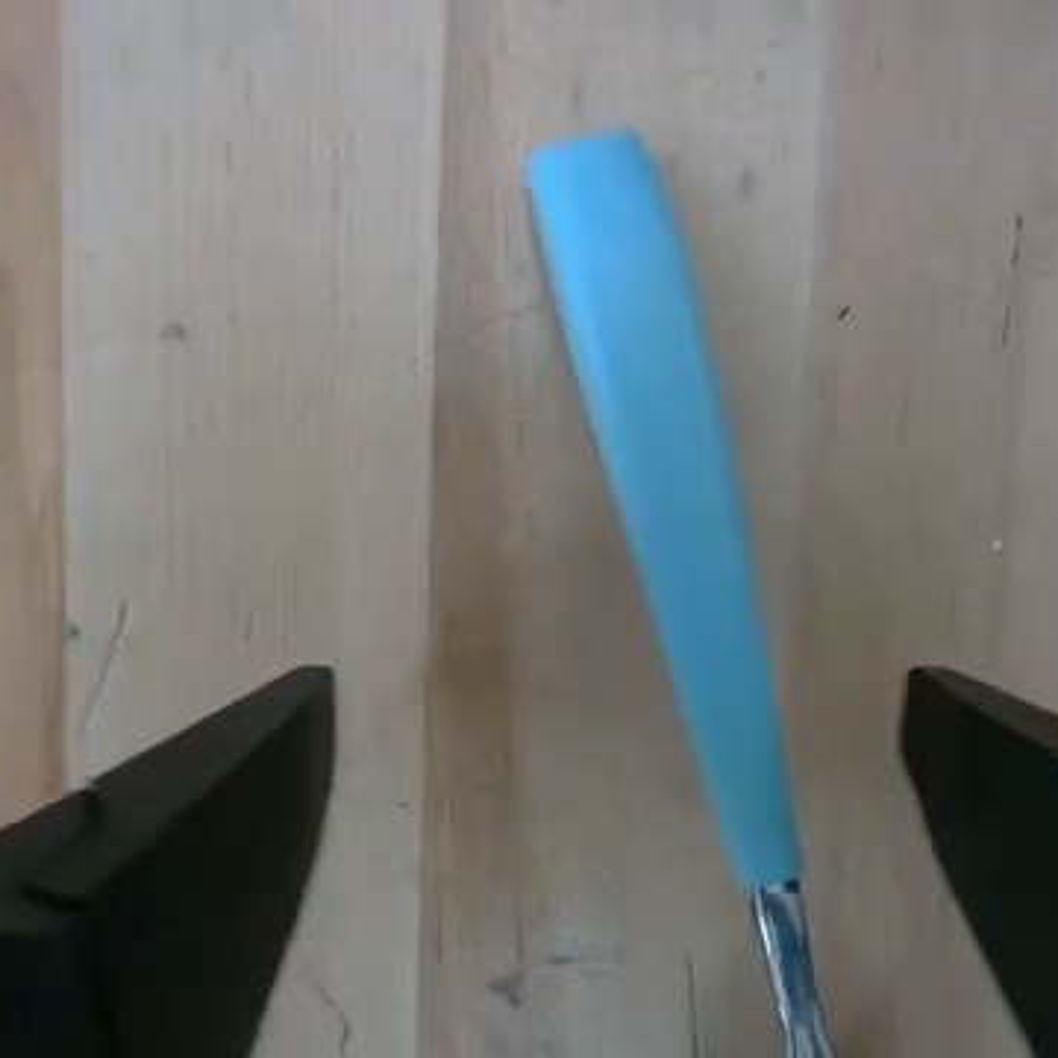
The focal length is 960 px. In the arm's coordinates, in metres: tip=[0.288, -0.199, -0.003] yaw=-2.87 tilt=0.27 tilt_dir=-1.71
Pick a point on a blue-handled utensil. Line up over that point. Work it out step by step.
Blue-handled utensil: pixel (677, 559)
Going straight down, the gripper lands at: (613, 683)
Gap right in the image ≈ 0.004 m
Gap up in the image ≈ 0.018 m
Image right, in the arm's axes = (cos(yaw), sin(yaw)) = (cos(-2.87), sin(-2.87)) = (-0.963, -0.268)
Image up, in the arm's axes = (-sin(yaw), cos(yaw)) = (0.268, -0.963)
Move = gap right · image right + gap up · image up = 0.004 · (-0.963, -0.268) + 0.018 · (0.268, -0.963) = (0.001, -0.018) m
Target = tip + move = (0.288, -0.199) + (0.001, -0.018) = (0.289, -0.217) m
Length of the move = √(0.001² + (-0.018)²) = 0.018 m
Already lined up (within 0.02 m)? 0.018 < 0.02, so yes
